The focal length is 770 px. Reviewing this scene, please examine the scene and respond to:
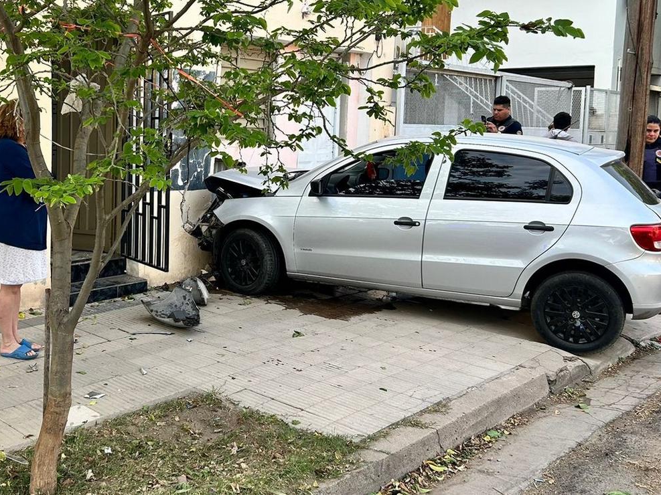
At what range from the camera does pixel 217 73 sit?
8.31 m

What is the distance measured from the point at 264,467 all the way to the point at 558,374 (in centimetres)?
291

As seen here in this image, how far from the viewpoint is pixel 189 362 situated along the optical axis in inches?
222

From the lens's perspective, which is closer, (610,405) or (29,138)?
(29,138)

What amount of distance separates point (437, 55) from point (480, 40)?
0.31m

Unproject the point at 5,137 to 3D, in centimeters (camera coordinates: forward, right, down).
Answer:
(511, -217, -74)

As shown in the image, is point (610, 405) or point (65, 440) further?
point (610, 405)

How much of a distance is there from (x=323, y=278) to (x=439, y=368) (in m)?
1.98

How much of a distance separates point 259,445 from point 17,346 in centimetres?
237

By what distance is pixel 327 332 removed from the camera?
6717 mm

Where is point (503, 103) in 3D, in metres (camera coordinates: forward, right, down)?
(9.14, 2.03, -1.69)

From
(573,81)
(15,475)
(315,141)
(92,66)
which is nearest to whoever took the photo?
(92,66)

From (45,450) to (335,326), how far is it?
366 cm

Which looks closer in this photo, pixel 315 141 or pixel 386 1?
pixel 386 1

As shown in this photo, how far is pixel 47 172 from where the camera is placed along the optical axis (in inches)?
131

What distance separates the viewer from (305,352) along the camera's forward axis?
238 inches

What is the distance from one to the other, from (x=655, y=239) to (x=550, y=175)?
3.19ft

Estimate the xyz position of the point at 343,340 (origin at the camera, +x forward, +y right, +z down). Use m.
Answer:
(6.47, 0.11, 0.78)

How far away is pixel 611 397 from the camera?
589 centimetres

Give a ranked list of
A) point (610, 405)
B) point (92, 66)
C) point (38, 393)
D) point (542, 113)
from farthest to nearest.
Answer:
point (542, 113) → point (610, 405) → point (38, 393) → point (92, 66)

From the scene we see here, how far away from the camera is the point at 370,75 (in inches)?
405

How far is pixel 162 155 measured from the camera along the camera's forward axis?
121 inches

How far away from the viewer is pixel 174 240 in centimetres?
825
